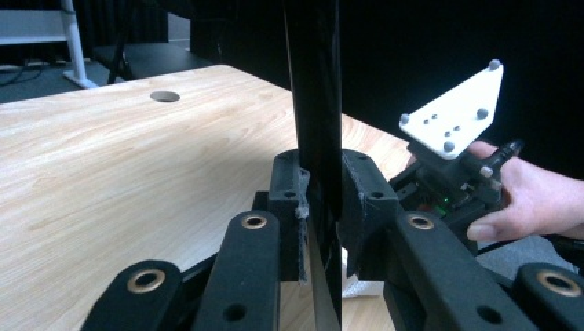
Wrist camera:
in the picture how much farther away pixel [168, 59] is than the dark strip at [317, 104]

101.8 cm

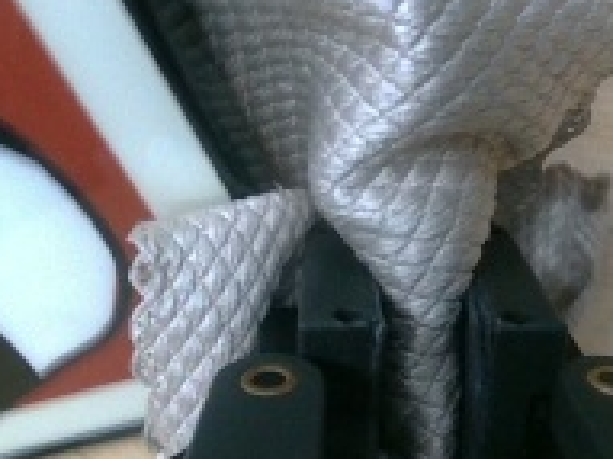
in the picture how much farther away pixel [588, 309] is than pixel [345, 24]

3.4 cm

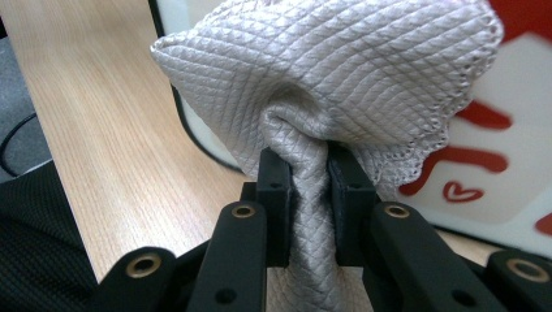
in the picture how much farther away pixel [156, 76] is than the pale grey quilted cloth at [326, 78]

10.7 cm

